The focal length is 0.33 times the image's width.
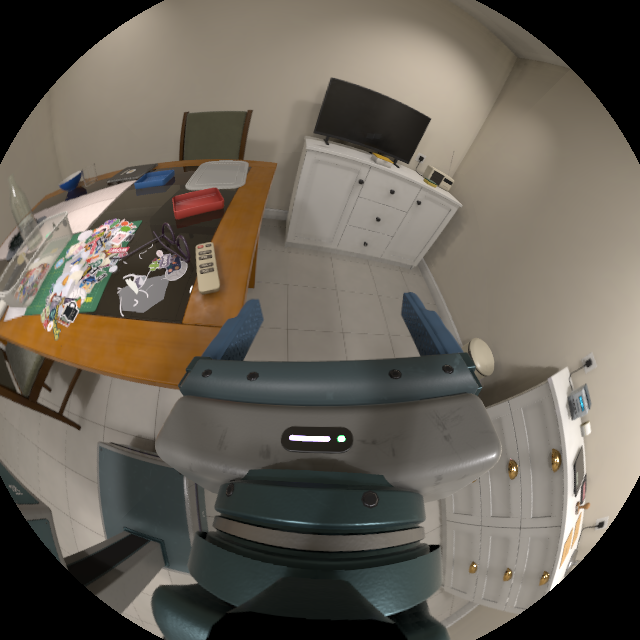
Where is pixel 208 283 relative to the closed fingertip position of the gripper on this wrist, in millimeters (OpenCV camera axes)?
(-190, -49, 150)

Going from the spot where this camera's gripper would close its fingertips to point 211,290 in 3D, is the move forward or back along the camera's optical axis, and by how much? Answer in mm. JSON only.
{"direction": "forward", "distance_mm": 148}

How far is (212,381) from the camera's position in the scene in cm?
7.2

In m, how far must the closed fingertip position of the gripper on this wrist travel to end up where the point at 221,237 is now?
0.36

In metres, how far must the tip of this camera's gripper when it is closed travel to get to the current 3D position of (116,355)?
0.33

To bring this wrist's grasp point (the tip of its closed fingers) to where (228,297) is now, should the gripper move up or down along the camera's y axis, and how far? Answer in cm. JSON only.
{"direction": "up", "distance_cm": 2.6}

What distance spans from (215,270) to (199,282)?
0.120 ft

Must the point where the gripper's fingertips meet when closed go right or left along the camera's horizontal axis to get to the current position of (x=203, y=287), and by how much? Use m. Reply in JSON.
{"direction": "left", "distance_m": 0.195}

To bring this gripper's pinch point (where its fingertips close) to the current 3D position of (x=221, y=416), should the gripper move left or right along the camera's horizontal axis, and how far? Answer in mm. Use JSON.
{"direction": "left", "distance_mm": 39}

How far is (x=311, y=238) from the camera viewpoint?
1504 mm

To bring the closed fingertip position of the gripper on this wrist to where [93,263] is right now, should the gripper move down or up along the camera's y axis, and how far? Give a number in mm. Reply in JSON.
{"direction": "up", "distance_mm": 114}

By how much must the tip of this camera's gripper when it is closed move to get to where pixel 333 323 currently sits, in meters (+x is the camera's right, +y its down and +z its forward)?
(0.074, 0.032, 1.137)

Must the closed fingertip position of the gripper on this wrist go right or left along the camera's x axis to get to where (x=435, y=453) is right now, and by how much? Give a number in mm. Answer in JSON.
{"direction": "right", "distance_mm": 21}

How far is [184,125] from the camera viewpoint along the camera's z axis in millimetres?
681

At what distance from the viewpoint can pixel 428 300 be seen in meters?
1.70

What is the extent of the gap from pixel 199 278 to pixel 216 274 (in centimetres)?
3.0

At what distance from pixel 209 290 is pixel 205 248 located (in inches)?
4.21

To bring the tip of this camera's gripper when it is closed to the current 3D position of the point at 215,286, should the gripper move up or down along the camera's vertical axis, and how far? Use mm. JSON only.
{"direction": "up", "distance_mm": 43}

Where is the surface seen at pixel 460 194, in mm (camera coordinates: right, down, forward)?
(1200, -1071, 1333)

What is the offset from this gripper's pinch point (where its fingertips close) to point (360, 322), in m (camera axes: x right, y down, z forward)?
(0.252, 0.027, 1.196)
